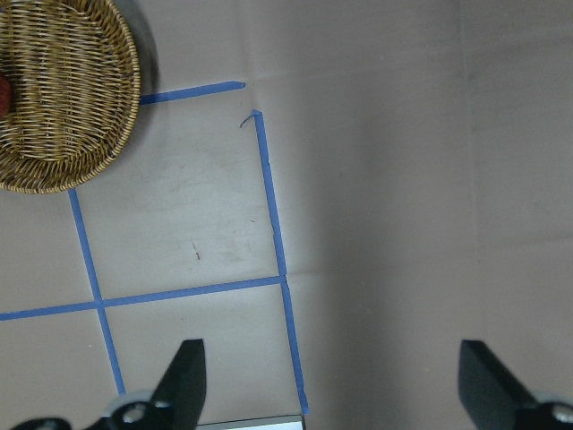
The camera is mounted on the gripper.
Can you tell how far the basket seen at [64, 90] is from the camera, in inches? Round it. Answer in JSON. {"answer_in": 18}
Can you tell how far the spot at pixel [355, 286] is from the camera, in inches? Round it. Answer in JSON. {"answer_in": 20}
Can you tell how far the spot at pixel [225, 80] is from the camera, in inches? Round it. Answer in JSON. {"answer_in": 18}
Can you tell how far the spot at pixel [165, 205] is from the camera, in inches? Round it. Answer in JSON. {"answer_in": 19}
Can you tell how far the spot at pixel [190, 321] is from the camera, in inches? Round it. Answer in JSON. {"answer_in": 20}
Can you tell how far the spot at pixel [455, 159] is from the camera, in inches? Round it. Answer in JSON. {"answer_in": 19}
